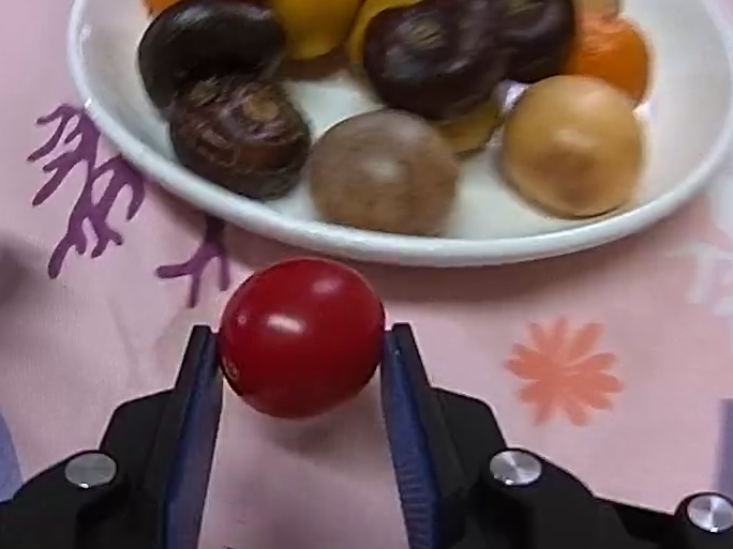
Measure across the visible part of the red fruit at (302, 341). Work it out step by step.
Real span: about 3.1 cm
Endpoints: (302, 258), (302, 418)
Span in pixels = 418 - 258 = 160 px
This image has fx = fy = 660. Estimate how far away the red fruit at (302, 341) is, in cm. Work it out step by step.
Depth = focal length * real span / span in pixels = 660 * 3.1 / 160 = 12.8 cm
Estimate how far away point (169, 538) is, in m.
0.07
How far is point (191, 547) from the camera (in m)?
0.08
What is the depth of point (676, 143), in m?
0.19
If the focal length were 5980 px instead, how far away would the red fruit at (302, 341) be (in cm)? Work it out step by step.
Depth = focal length * real span / span in pixels = 5980 * 3.1 / 160 = 115.9 cm
